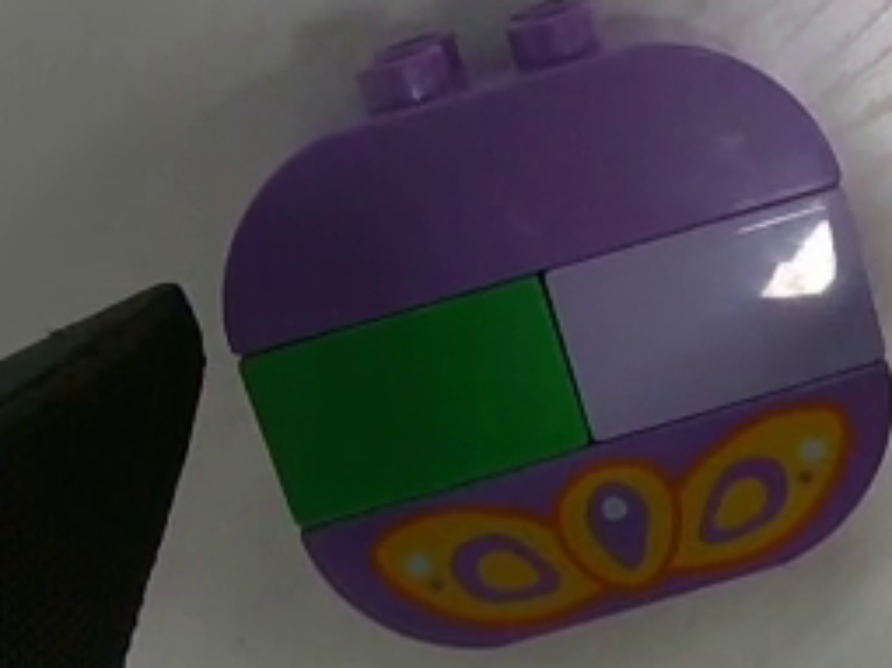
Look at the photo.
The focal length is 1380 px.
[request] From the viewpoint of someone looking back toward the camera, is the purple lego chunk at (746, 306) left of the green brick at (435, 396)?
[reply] Yes
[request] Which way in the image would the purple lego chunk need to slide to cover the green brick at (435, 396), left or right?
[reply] Left
